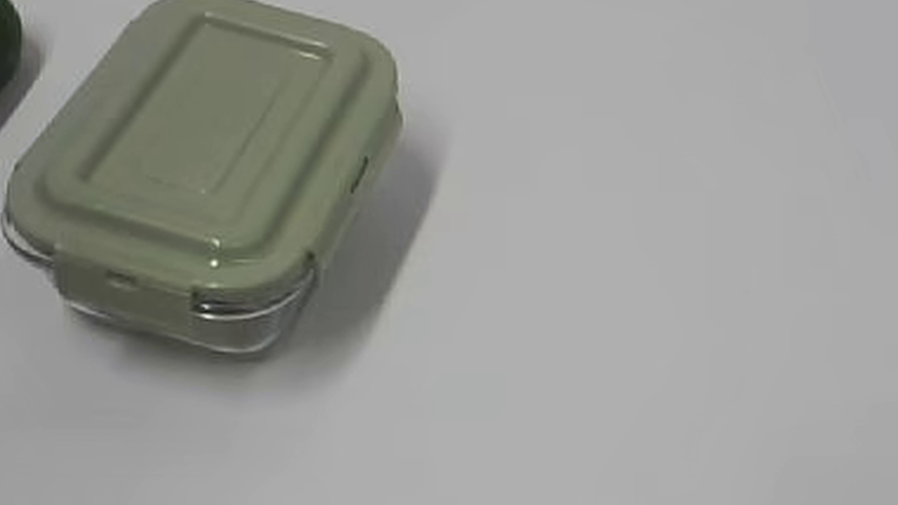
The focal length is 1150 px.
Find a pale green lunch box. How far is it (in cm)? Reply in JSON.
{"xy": [185, 199], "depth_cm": 37.9}
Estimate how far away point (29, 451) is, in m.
0.386
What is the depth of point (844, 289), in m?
0.473
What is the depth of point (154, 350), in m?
0.416
